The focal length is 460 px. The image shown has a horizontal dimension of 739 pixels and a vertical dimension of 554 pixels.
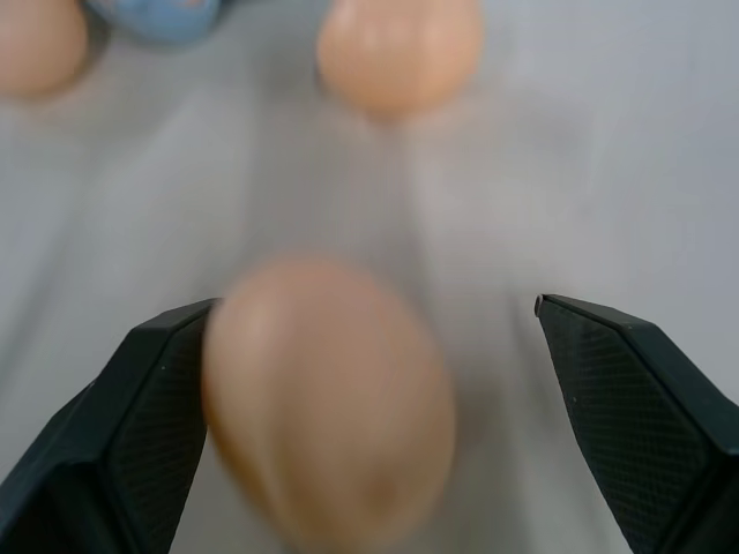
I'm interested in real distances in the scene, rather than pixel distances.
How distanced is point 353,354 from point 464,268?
0.05 metres

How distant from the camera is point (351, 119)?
0.459 feet

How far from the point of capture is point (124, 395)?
0.06 m

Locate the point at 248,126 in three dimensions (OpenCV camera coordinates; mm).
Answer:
(-36, -47, 142)

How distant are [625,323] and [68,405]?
3.35 inches

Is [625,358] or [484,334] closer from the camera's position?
[625,358]

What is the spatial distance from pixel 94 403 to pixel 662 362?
81 mm

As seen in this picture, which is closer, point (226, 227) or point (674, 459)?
point (674, 459)

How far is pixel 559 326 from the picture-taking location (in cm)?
9.2

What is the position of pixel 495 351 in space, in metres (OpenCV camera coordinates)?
(0.030, 0.017, 0.104)

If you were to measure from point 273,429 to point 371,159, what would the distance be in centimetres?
8.8

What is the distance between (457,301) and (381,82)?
0.203ft

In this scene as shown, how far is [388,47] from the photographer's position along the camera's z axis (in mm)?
115

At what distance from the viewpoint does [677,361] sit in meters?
0.07

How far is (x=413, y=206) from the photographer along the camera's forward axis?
0.13 meters

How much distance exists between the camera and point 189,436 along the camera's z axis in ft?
0.25

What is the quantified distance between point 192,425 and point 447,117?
0.360 ft

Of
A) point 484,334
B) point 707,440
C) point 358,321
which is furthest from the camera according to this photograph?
point 484,334

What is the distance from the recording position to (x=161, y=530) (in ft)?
0.22

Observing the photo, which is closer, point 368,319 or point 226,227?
point 368,319

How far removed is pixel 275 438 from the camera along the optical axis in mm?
69

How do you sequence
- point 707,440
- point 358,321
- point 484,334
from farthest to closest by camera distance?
1. point 484,334
2. point 358,321
3. point 707,440

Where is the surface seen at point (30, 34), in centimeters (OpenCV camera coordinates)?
(-9.6, -7.0, 13.0)
